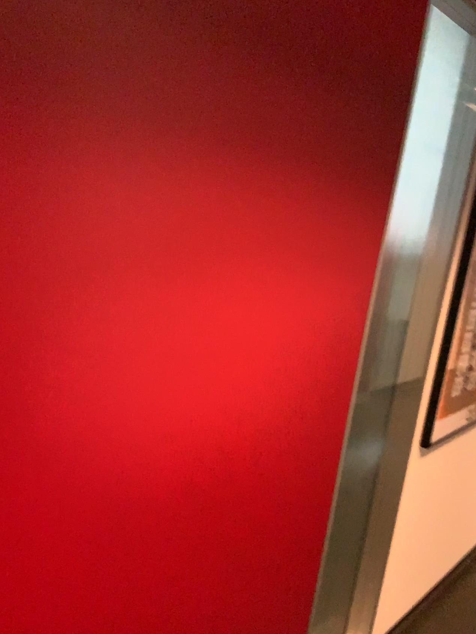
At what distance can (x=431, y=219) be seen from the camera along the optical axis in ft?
6.02

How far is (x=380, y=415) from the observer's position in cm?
200

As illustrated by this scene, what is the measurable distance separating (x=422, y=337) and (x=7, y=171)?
1.48 metres

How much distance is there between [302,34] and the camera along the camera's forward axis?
3.51 ft

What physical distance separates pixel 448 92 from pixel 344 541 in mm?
1538

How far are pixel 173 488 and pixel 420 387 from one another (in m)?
1.09

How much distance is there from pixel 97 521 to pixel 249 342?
425 mm

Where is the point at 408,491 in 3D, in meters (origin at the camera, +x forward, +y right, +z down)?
(2.12, 0.60, 0.61)

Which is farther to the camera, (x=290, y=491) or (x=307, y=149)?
(x=290, y=491)

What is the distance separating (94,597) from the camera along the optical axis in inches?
40.6

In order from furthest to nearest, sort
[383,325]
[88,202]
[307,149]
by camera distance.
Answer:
1. [383,325]
2. [307,149]
3. [88,202]

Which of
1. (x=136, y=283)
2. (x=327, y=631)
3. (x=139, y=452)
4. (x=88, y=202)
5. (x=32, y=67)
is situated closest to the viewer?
(x=32, y=67)

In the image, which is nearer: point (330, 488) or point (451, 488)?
point (330, 488)

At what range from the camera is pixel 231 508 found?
1.29 meters

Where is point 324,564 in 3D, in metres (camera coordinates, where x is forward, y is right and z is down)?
(2.14, 0.31, 0.88)

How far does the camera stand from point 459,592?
2682 millimetres

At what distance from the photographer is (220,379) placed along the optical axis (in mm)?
1143

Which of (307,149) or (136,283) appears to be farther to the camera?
(307,149)

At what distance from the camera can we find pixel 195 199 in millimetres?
977

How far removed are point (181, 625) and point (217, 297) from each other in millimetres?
698

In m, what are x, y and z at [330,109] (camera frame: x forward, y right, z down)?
(1.20, 0.19, -0.42)

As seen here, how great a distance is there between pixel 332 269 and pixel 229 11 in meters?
0.61

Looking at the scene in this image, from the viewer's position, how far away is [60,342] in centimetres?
85
